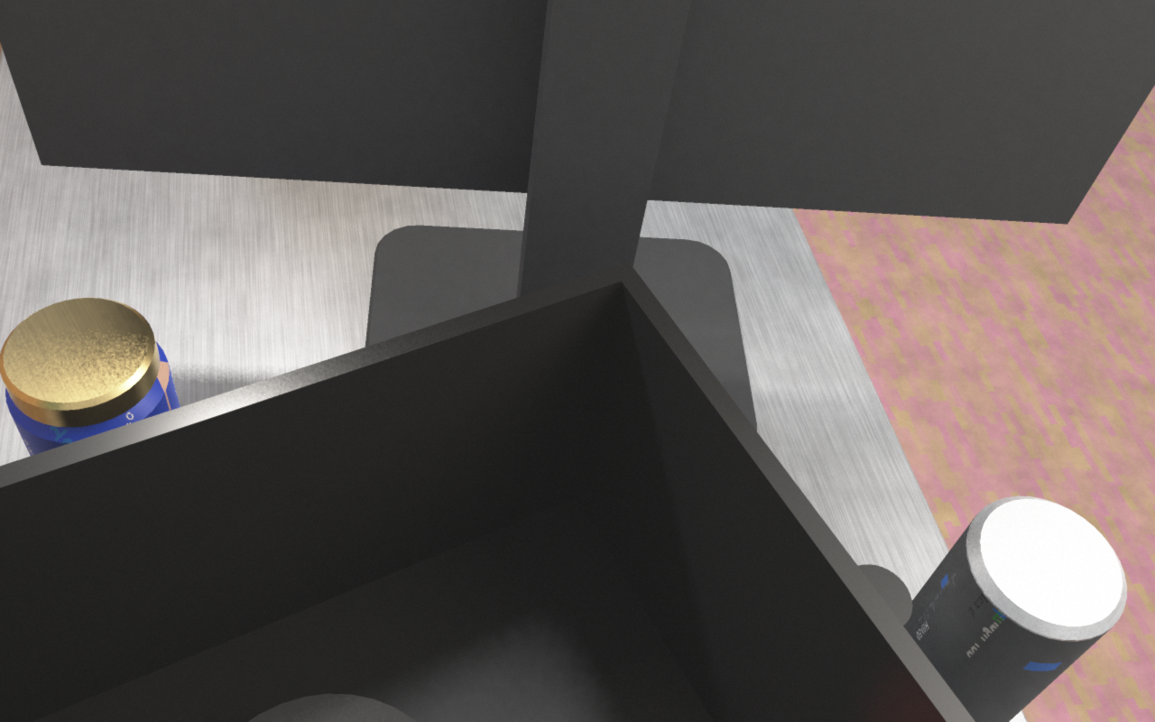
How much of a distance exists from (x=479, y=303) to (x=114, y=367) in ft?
0.85

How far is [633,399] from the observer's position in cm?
48.3

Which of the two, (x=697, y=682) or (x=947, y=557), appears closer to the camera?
(x=947, y=557)

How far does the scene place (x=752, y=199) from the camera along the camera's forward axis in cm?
56.5

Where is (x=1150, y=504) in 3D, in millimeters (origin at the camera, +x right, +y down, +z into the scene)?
(883, 220, 1718)

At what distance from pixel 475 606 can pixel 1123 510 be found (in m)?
1.47

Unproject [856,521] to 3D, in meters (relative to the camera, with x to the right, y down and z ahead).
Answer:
(0.151, 0.086, 0.601)

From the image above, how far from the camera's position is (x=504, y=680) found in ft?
1.70

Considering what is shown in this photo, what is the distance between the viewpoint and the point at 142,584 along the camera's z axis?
17.62 inches

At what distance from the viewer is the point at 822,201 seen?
56.9 centimetres

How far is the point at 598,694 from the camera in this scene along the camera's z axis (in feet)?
1.71

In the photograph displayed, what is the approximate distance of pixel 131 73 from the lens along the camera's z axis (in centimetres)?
49.2

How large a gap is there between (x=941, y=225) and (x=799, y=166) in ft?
5.36

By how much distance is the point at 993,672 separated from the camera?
466 mm

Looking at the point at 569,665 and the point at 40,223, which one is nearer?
the point at 569,665

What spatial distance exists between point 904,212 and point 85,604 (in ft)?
1.40

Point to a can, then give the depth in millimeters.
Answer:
[1016,604], 438 millimeters

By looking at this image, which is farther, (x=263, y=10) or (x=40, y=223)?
(x=40, y=223)
